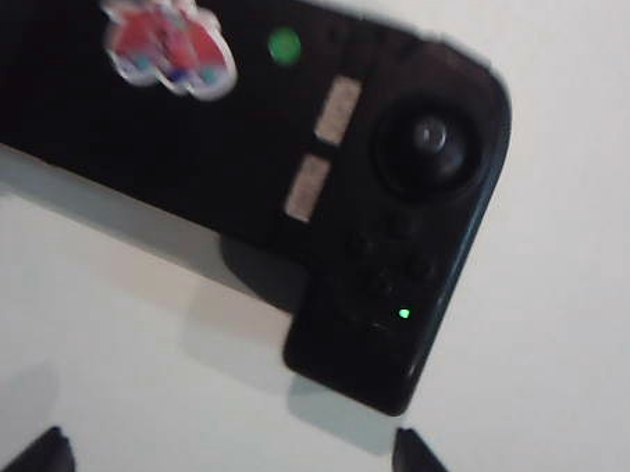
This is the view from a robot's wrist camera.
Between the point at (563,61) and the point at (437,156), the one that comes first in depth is the point at (437,156).
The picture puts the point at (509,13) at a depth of 20.2 cm.
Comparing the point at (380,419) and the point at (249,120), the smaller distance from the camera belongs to the point at (249,120).
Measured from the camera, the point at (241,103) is 19.1 cm away.
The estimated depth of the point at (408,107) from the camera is 16.9 cm.
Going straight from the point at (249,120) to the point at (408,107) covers 5.0 cm.
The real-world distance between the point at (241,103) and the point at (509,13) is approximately 9.1 cm.
